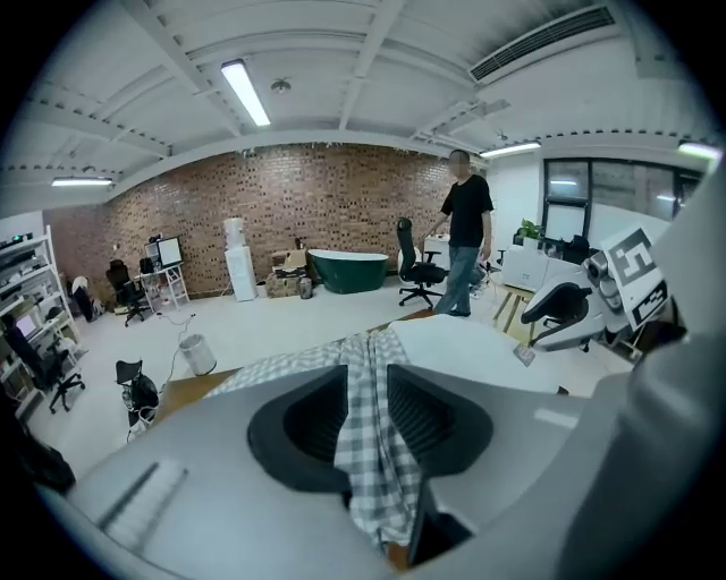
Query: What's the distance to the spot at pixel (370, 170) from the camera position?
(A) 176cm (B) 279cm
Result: (B)
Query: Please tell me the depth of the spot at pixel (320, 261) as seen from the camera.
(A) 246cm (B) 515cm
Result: (A)
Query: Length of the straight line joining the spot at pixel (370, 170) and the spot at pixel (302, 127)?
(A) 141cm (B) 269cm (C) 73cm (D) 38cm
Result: (A)
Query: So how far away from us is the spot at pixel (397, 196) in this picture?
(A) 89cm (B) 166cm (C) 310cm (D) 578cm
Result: (C)
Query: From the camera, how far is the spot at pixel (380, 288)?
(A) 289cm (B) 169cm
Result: (A)
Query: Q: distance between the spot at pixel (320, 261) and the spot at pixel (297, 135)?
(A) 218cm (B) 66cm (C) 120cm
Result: (A)
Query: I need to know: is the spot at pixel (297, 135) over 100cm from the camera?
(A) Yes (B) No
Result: (A)
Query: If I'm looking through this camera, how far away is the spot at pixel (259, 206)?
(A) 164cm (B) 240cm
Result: (B)
